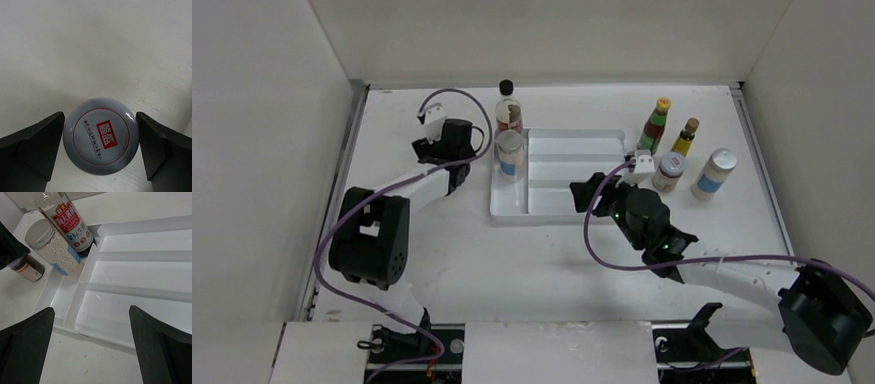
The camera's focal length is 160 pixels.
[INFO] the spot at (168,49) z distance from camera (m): 0.23
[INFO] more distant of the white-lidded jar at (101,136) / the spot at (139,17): spot at (139,17)
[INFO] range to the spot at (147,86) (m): 0.22
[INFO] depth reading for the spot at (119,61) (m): 0.22
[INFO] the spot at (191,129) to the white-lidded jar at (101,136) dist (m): 0.14
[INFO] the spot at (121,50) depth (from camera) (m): 0.23
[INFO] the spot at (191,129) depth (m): 0.20
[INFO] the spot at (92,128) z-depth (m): 0.12
